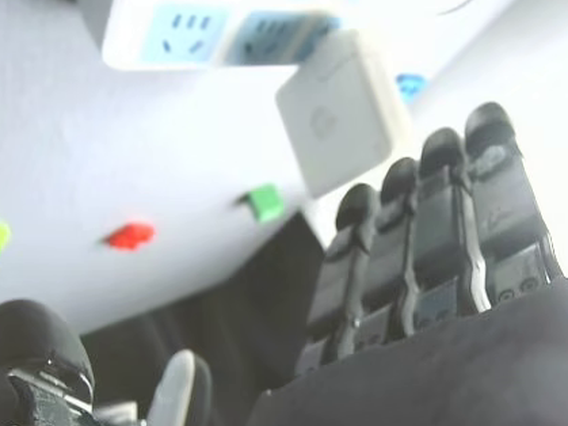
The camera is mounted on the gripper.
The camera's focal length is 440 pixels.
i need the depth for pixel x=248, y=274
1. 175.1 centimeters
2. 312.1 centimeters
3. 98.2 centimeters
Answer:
3
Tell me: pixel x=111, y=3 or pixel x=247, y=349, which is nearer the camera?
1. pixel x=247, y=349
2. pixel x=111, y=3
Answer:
2
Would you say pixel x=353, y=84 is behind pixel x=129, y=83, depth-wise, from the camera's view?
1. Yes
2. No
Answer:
2
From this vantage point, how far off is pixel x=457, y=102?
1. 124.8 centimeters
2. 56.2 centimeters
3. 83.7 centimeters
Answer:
2
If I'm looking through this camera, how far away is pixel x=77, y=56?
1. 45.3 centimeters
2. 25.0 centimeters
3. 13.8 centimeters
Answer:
2
